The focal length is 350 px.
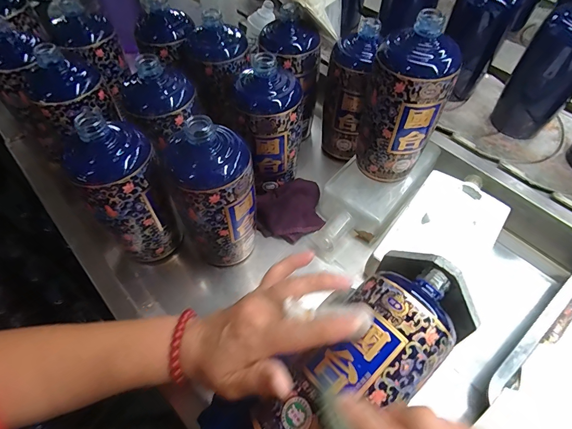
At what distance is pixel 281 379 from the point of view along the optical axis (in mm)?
229

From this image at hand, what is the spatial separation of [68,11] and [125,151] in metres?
0.267

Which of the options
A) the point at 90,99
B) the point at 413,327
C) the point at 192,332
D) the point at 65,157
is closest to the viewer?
the point at 413,327

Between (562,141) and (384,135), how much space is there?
33.5 cm

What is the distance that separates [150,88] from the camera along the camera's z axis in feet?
1.208

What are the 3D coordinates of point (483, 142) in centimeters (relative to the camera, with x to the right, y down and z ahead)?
(29.6, -10.7, 51.9)

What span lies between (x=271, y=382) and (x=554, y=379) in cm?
30.7

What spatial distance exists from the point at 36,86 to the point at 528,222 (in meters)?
0.623

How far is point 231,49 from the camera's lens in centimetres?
43.7

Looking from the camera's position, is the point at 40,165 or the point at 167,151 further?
the point at 40,165

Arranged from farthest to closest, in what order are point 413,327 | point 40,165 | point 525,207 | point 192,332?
point 40,165
point 525,207
point 192,332
point 413,327

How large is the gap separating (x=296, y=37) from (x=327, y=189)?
7.76 inches

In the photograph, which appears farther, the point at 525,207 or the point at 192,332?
the point at 525,207

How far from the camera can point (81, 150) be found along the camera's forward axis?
12.23 inches

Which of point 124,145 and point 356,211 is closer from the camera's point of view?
point 124,145

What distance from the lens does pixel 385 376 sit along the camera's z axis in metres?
0.239

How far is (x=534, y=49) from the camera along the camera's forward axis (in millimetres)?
452

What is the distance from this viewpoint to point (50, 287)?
0.912 metres

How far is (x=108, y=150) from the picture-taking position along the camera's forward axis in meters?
0.312

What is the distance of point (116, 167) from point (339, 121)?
0.965 ft

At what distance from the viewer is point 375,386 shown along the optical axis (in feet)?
0.778

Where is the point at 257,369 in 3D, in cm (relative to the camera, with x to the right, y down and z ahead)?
(-2.0, 11.0, 24.4)

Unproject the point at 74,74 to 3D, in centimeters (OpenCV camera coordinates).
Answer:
(-23.4, -15.5, 38.3)
